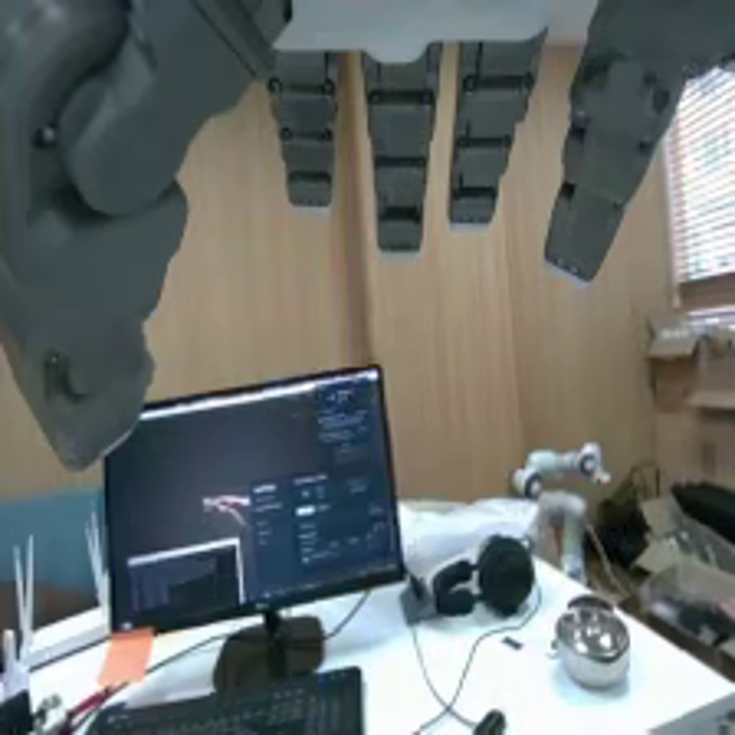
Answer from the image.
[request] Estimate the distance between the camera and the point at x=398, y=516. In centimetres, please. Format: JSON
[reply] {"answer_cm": 88.7}
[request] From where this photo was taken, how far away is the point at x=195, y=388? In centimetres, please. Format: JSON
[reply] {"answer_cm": 256.1}
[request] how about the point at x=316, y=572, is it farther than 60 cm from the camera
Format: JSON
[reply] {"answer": true}
